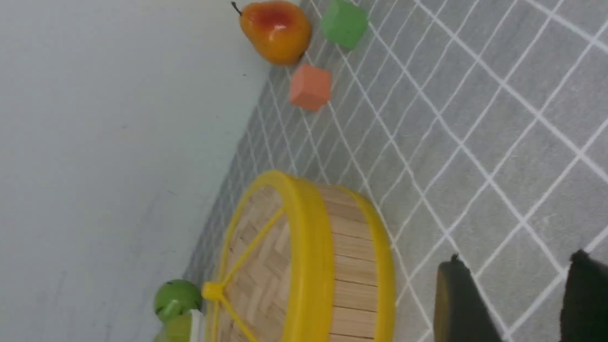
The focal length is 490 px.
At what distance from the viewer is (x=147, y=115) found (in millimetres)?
808

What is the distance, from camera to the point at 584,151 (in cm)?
25.7

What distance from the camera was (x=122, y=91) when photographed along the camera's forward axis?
779mm

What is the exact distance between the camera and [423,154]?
38.2 cm

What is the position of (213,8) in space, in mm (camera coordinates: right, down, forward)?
(-136, -243, 748)

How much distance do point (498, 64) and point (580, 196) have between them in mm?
113

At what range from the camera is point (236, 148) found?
2.888 ft

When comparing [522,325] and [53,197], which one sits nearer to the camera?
[522,325]

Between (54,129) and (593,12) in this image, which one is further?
(54,129)

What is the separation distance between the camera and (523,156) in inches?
11.53

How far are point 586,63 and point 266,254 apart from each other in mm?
269

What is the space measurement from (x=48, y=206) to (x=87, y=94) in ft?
0.699

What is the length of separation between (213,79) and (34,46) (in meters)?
0.256

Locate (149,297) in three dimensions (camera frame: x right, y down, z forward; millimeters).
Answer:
(-305, 251, 987)

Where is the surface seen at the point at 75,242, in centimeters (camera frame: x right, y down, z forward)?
(-40.4, 12.7, 88.6)

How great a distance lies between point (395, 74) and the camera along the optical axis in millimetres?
444

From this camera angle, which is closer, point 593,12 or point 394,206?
point 593,12

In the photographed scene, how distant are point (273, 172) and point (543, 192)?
9.29 inches

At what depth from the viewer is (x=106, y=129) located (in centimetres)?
80.3

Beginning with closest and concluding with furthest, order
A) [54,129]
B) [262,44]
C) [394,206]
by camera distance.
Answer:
[394,206] → [262,44] → [54,129]

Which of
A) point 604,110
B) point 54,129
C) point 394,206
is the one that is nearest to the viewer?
point 604,110

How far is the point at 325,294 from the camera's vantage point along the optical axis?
0.352 metres

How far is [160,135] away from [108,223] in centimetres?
19.5
